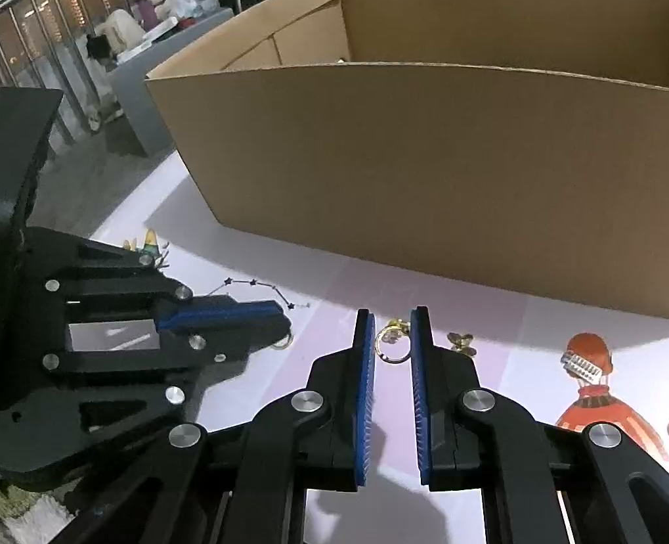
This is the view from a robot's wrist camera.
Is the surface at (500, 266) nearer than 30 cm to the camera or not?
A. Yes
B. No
A
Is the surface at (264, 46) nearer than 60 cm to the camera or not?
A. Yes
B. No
A
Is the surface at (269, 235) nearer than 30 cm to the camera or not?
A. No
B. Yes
B
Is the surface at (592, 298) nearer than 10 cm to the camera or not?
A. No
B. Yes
A
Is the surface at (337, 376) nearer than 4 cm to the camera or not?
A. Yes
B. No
B
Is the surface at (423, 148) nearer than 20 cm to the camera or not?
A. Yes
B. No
A
